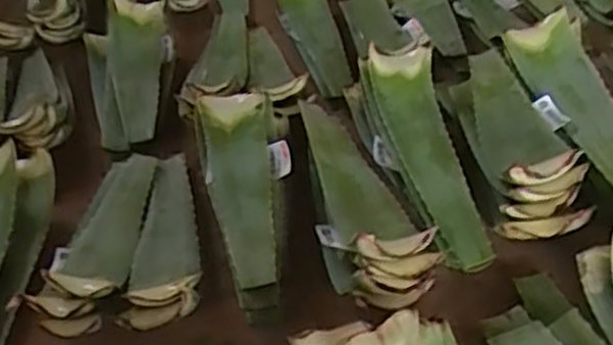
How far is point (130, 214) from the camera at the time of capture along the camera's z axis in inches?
48.87

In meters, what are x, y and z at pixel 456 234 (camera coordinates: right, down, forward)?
(0.205, 0.084, 1.041)

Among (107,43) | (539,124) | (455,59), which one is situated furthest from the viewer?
(107,43)

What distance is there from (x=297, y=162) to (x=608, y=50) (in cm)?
68.5

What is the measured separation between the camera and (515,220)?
106.6 cm

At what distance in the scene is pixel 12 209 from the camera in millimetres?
1258

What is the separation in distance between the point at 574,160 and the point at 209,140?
0.58 meters

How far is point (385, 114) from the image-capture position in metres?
1.28

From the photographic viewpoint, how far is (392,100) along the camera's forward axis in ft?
4.22

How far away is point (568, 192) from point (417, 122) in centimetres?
29.2

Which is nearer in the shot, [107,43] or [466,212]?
[466,212]

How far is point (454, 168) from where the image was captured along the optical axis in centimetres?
111.0

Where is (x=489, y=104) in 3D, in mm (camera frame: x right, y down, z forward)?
(303, -113, 1261)

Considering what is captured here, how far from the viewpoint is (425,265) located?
973mm

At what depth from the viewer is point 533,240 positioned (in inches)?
42.71

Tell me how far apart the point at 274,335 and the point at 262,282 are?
74 mm

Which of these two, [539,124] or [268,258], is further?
[539,124]

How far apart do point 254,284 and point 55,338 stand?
0.939 ft

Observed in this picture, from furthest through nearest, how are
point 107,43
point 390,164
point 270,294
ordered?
point 107,43
point 390,164
point 270,294

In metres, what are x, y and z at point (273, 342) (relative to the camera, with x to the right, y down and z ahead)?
(-0.044, 0.229, 1.031)

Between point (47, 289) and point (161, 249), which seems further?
point (161, 249)

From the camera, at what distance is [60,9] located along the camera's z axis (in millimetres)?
1741

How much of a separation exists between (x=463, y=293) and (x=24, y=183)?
2.481 feet
